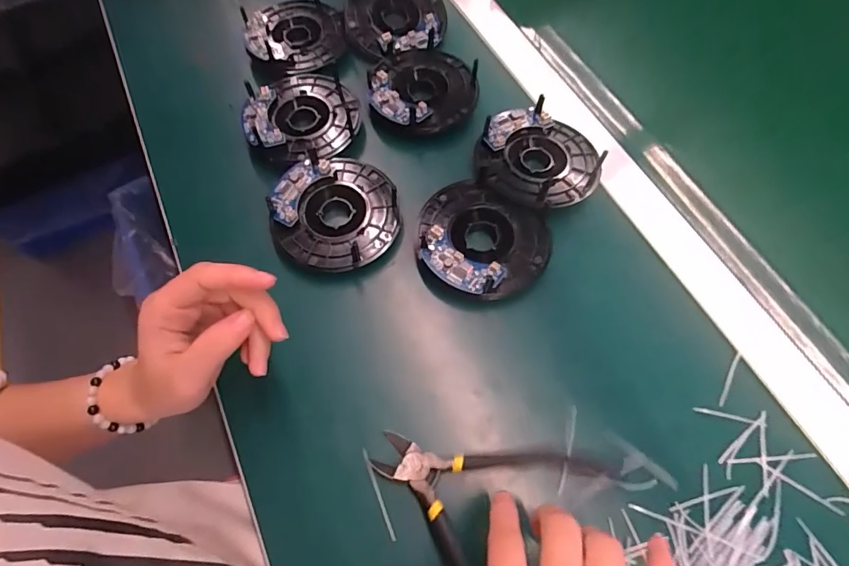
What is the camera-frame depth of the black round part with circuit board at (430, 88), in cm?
41.5
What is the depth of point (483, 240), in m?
0.335
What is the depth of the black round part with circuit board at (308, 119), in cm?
39.2
